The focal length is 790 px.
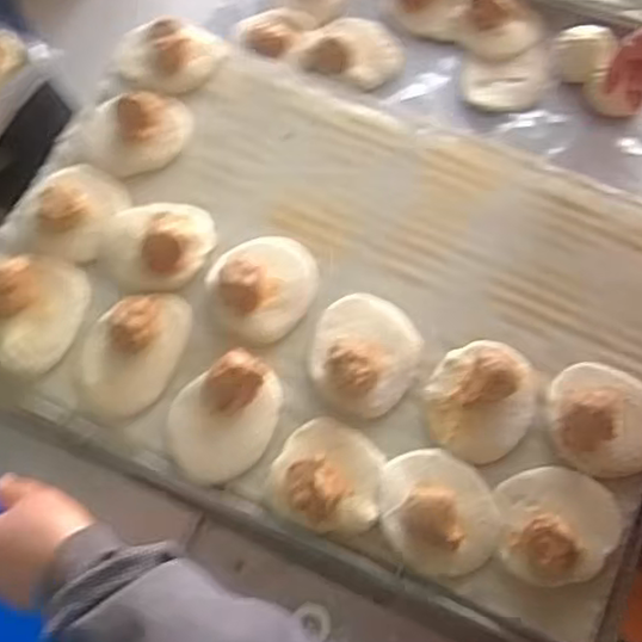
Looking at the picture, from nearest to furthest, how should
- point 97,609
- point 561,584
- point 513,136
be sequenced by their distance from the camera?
point 97,609 < point 561,584 < point 513,136

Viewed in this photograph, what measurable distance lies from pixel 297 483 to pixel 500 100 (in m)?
0.47

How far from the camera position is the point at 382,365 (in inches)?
25.65

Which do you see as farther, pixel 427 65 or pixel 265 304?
pixel 427 65

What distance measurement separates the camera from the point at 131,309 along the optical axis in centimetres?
64.9

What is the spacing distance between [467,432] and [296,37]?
0.47 meters

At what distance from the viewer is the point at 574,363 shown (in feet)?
2.18

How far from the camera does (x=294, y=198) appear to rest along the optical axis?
72.9 cm

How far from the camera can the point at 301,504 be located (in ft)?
1.96

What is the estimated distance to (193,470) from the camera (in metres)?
0.62

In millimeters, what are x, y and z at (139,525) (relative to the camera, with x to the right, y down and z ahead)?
(-146, 164, 627)

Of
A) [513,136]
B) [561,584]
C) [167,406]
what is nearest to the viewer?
[561,584]

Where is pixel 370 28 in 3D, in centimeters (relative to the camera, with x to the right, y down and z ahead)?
(5.3, -31.5, 86.4)

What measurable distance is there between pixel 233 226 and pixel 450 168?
0.21 m

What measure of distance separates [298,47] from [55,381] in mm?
441

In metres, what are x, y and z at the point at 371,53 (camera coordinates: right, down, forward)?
(0.054, -0.285, 0.852)

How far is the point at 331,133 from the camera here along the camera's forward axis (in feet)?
2.49

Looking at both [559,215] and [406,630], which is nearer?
[406,630]

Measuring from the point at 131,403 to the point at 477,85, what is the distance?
0.48 m

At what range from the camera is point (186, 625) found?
0.39 meters

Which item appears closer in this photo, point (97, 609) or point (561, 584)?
point (97, 609)

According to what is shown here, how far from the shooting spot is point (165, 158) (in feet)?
2.46

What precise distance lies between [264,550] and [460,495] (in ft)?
0.53
